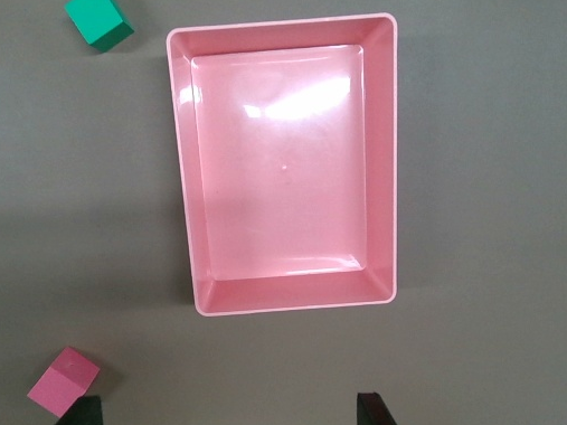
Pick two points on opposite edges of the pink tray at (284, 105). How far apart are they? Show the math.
Real size ≈ 32.0 cm
Edges: (280, 21), (301, 307)
Size in the image = √((301 − 280)² + (307 − 21)²) = 287 px
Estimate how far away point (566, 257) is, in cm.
60.3
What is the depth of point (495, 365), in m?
0.643
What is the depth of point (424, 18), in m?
0.529
